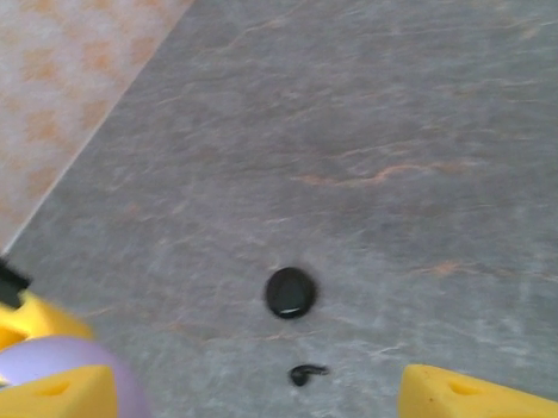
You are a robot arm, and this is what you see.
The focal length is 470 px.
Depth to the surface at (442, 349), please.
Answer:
0.372 m
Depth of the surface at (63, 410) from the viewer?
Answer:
0.069 m
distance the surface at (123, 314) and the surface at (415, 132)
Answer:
0.370 m
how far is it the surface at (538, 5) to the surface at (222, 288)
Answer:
0.433 m
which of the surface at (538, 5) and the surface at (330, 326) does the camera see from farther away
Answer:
the surface at (538, 5)
